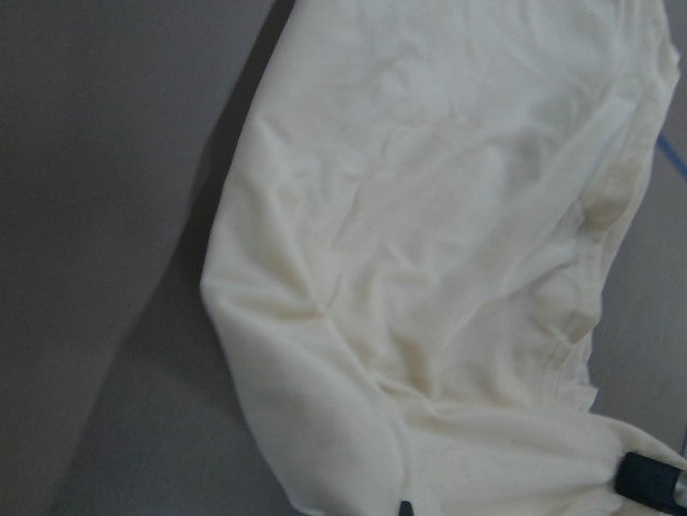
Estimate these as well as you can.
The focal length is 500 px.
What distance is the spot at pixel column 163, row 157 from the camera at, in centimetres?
21.4 cm.
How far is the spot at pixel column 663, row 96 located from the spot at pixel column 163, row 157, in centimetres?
40.9 cm.
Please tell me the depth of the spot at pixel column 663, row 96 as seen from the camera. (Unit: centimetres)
41.4 cm.
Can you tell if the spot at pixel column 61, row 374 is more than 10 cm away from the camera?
Yes.
